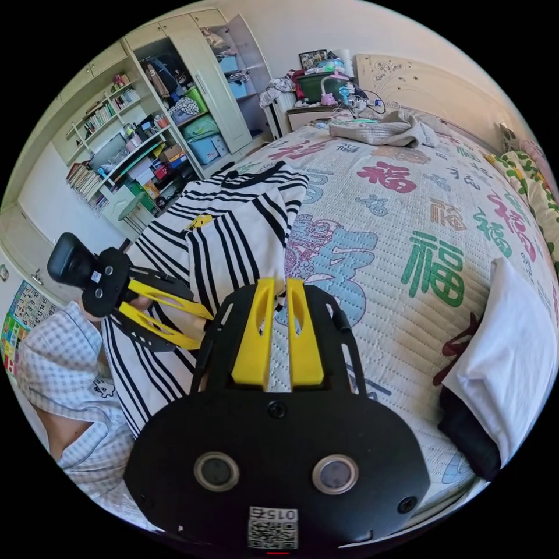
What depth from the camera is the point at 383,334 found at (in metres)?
0.142

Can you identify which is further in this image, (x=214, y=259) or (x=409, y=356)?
(x=214, y=259)

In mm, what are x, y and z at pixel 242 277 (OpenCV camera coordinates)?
(-49, -8, 226)

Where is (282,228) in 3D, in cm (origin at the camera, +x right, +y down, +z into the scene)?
(0.7, -8.3, 24.2)

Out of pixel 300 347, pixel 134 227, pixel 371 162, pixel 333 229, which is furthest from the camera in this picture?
pixel 134 227

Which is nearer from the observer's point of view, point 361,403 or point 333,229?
point 361,403

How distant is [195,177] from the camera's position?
4.950 ft

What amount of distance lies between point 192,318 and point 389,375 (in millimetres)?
254

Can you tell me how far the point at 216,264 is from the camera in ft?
0.834

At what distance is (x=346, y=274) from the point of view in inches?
7.30

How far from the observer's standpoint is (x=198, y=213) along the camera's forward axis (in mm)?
373

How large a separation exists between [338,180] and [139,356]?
505 millimetres

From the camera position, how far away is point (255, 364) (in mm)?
64

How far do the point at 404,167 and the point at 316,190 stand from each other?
24.5 cm

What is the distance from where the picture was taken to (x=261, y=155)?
0.502 meters

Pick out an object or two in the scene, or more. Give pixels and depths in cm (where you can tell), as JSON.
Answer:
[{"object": "shirt", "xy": [232, 238], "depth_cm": 27.2}, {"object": "cluttered nightstand", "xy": [326, 94]}, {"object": "white folded cloth", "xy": [512, 355]}, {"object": "printed quilt", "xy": [407, 220], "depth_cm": 19.1}, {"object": "grey garment", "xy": [384, 131]}]

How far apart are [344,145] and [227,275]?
0.514 metres

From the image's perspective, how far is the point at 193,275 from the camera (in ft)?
0.845
